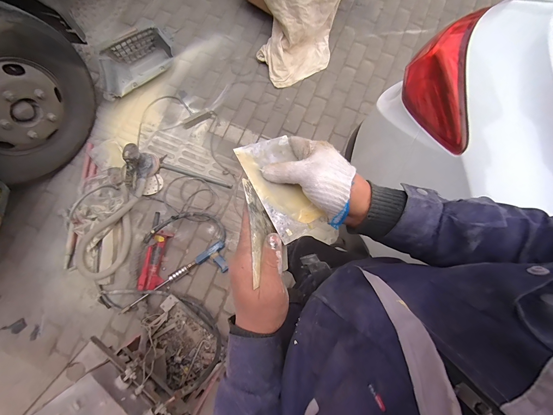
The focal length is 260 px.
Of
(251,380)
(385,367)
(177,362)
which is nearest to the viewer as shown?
(385,367)

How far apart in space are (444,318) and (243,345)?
212mm

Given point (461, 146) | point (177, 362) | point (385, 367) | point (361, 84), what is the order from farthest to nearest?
point (361, 84), point (177, 362), point (461, 146), point (385, 367)

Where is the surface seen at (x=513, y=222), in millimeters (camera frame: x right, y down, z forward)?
(282, 18, 309)

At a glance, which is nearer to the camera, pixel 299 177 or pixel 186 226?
pixel 299 177

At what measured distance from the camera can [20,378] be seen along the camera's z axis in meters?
1.26

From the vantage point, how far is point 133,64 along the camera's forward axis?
5.268 feet

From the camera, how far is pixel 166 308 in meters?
1.26

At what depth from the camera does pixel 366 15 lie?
175.8 centimetres

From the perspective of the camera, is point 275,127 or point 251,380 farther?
point 275,127

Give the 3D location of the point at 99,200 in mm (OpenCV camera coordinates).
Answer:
(-939, -35, 1383)

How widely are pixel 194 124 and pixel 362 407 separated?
1.58m

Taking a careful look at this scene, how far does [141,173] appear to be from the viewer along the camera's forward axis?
140.7cm

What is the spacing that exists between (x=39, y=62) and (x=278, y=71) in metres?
1.18

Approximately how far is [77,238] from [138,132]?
676mm

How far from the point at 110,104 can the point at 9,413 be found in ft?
5.38

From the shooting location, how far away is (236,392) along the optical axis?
0.990 feet

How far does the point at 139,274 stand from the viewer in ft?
4.24

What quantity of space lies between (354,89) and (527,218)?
1.53m

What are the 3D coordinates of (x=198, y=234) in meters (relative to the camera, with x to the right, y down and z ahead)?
(-0.425, 0.149, 1.413)

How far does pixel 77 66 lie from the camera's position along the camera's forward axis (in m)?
1.30

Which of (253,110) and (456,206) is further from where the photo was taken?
(253,110)

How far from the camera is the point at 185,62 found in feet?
5.32
